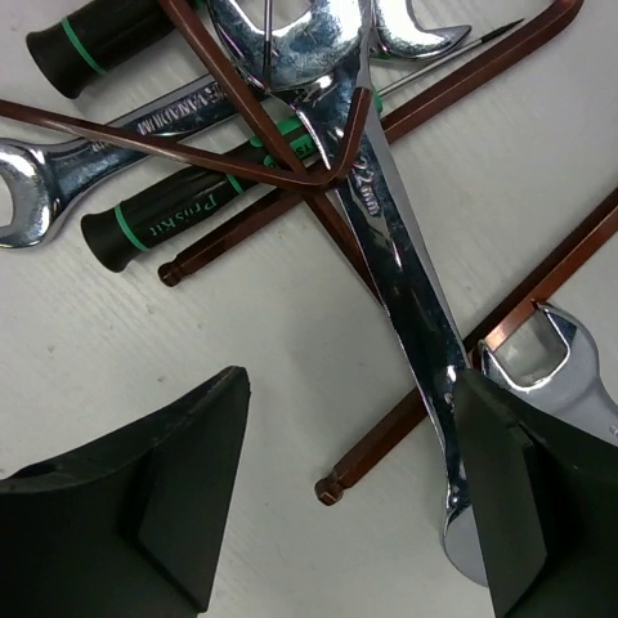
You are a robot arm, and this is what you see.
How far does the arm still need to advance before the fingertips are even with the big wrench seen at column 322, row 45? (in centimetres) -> 6 cm
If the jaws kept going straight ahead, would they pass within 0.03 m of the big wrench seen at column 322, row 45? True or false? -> false
